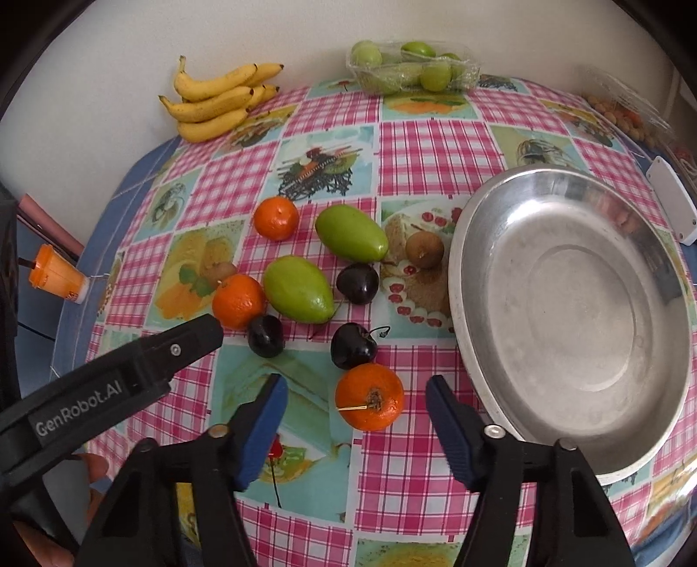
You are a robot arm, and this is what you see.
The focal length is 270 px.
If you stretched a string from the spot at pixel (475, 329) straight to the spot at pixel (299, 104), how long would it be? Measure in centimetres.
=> 40.5 cm
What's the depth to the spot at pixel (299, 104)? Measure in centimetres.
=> 32.3 cm
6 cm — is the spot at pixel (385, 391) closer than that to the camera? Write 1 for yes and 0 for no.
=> 0
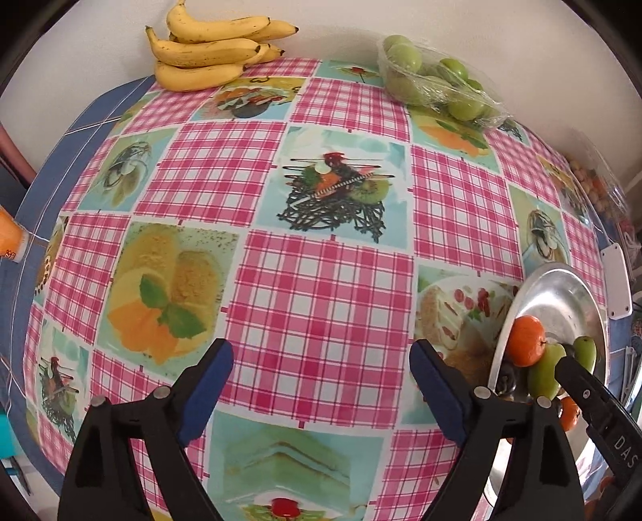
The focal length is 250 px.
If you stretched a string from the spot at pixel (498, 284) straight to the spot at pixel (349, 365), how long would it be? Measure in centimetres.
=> 14.4 cm
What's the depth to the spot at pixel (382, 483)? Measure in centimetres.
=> 12.1 cm
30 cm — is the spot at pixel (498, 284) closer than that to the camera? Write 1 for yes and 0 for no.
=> 1
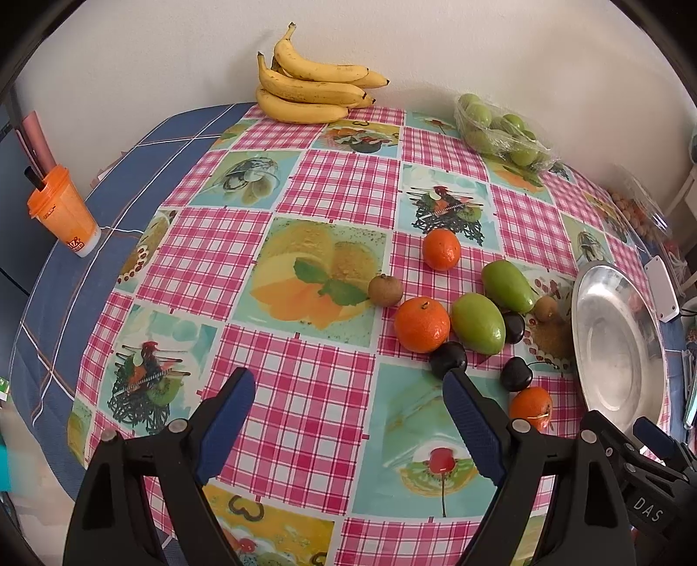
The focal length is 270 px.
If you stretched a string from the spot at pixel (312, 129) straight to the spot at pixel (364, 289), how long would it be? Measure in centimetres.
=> 29.3 cm
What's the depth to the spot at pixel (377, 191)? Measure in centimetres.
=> 27.9 cm
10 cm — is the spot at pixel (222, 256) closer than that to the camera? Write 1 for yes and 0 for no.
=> 0
